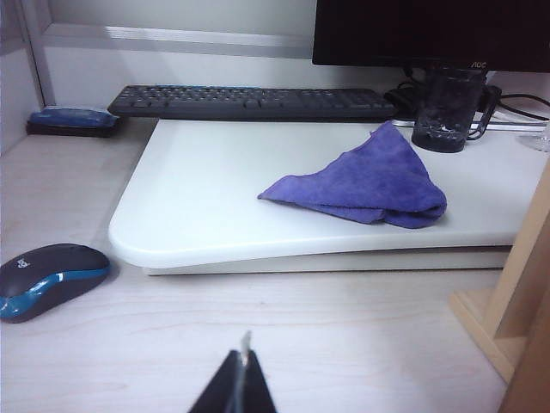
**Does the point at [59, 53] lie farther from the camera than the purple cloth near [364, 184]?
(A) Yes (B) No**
A

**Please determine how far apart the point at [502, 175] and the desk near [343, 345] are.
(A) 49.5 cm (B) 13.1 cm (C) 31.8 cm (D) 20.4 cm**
C

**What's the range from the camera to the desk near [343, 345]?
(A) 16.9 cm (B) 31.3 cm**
B

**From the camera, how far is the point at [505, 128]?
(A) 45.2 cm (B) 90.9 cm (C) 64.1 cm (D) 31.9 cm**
C

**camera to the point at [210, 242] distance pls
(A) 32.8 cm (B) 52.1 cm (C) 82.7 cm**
A

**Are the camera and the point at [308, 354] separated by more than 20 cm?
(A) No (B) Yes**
B

